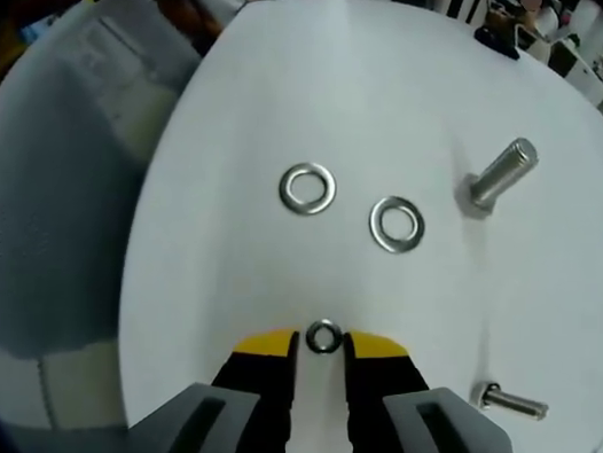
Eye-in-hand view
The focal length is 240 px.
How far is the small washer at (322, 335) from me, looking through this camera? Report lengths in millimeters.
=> 121
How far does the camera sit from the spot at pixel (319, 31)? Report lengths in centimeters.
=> 22.7
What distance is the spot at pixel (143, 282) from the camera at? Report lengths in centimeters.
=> 13.4
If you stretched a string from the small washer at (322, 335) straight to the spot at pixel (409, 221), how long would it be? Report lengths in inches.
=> 3.3
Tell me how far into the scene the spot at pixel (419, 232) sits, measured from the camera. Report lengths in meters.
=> 0.137
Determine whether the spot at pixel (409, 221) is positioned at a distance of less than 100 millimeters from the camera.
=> No.
